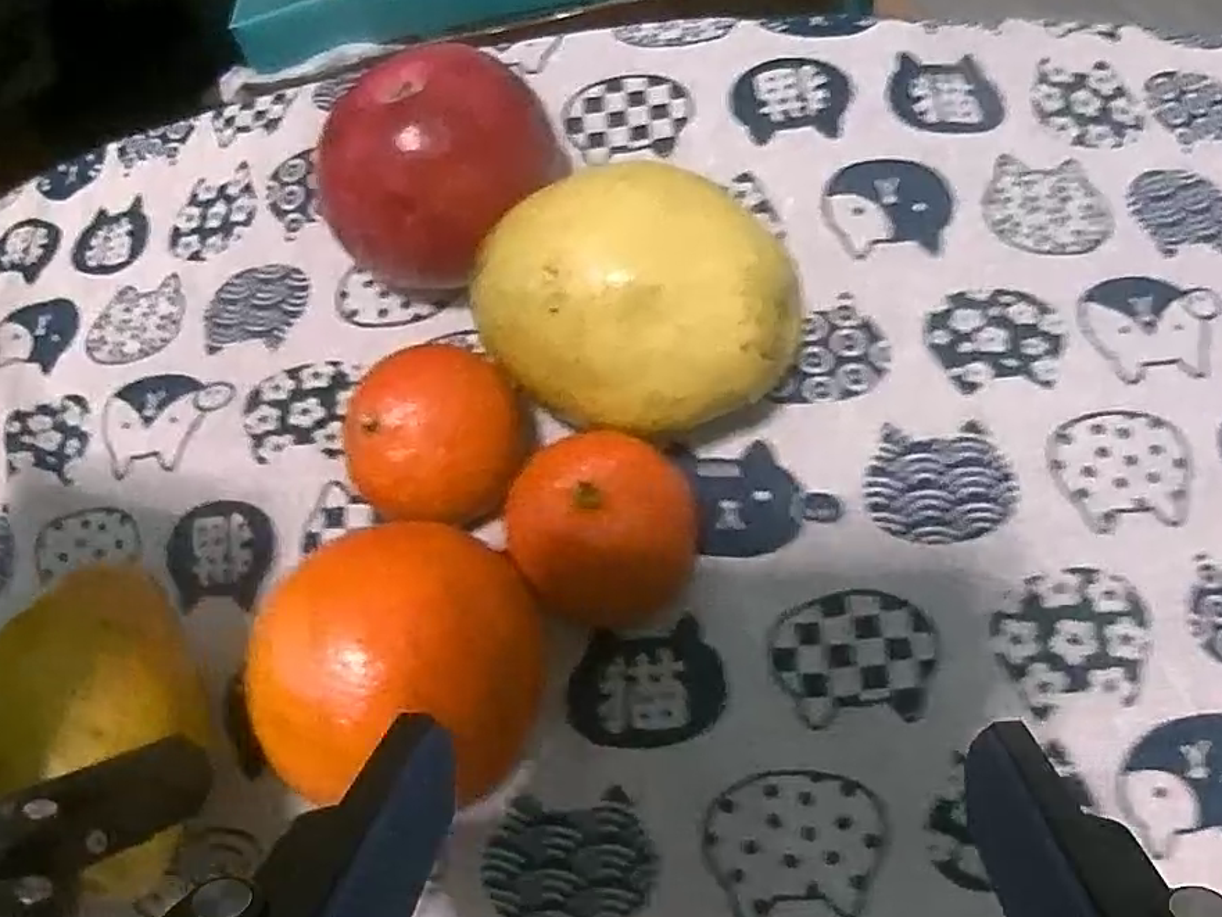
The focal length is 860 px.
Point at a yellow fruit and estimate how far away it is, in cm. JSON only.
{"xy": [638, 303], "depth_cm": 18.0}
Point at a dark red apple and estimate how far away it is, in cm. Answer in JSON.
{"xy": [437, 139], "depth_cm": 19.7}
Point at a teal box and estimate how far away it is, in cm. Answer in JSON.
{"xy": [283, 21], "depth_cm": 35.2}
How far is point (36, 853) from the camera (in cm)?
10.3
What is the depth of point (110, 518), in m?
0.222
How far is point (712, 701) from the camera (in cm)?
20.0
